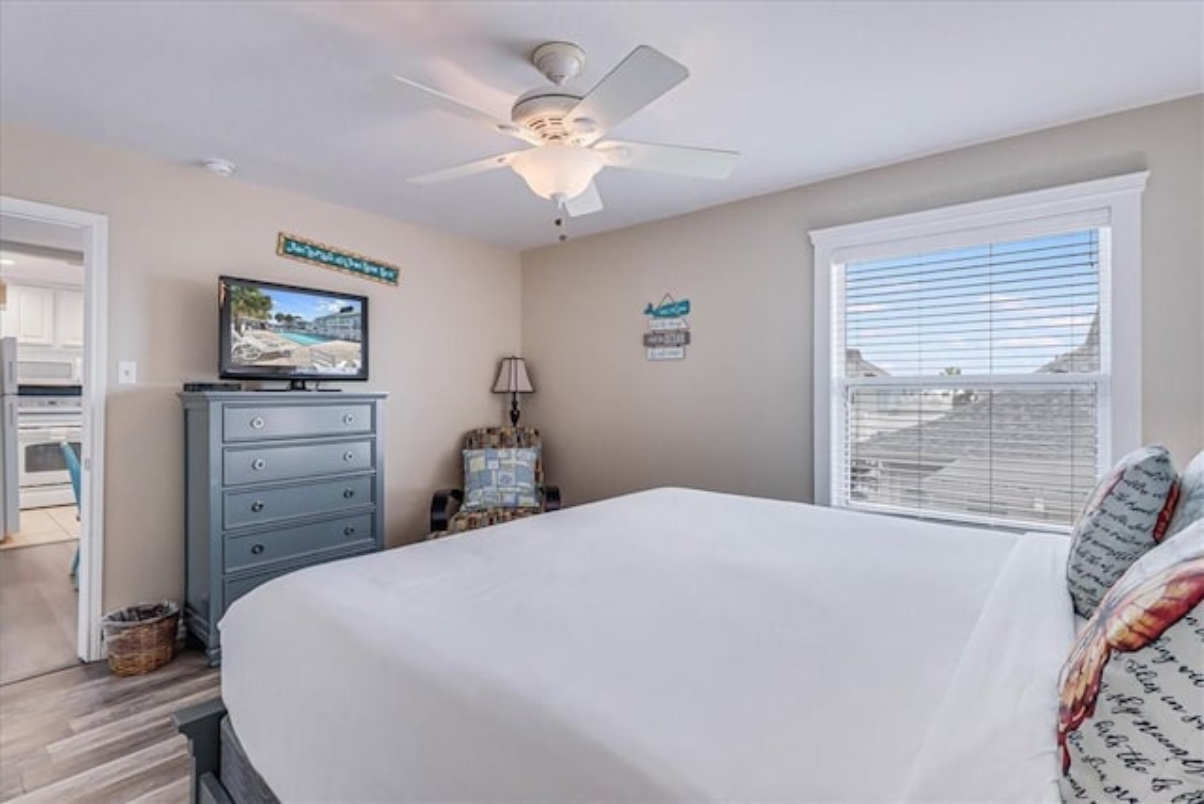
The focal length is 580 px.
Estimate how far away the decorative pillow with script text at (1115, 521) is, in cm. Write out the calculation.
Edge pixels: (1174, 464), (1065, 580)
Actual span ≈ 34.7 cm
Span in the image = √((1174 − 1065)² + (580 − 464)²) = 159 px
Distance from the camera = focal length × actual span / span in the image = 580 × 34.7 / 159 = 126.6 cm
